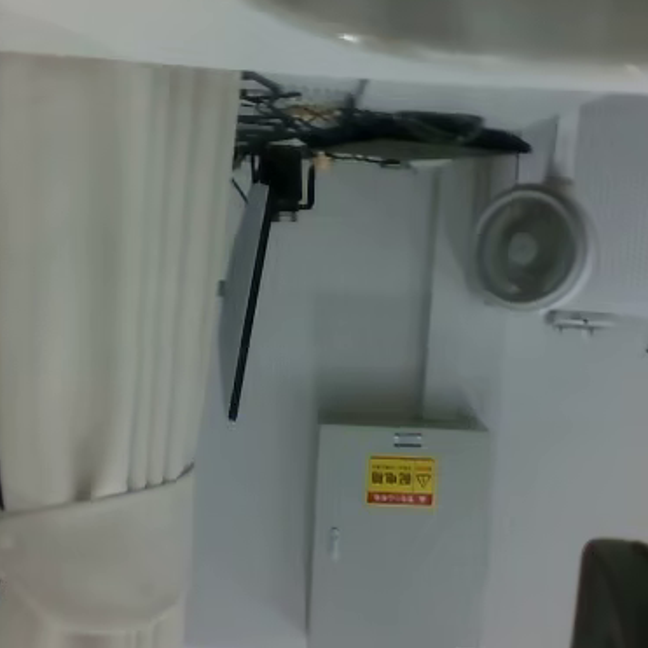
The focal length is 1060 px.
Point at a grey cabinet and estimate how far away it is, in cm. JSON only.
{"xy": [400, 533], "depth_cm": 355.7}
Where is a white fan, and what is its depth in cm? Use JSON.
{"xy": [524, 247], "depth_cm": 280.4}
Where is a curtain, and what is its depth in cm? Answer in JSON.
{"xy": [86, 423], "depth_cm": 82.3}
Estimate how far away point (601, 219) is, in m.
3.022
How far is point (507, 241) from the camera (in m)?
2.808
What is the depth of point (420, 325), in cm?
343.1
